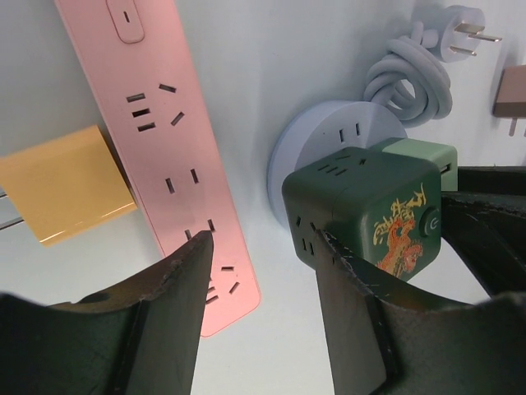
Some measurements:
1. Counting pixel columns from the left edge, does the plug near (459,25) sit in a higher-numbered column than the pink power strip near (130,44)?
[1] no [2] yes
[2] yes
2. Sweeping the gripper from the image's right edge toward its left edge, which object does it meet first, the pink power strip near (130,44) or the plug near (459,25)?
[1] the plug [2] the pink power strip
[1] the plug
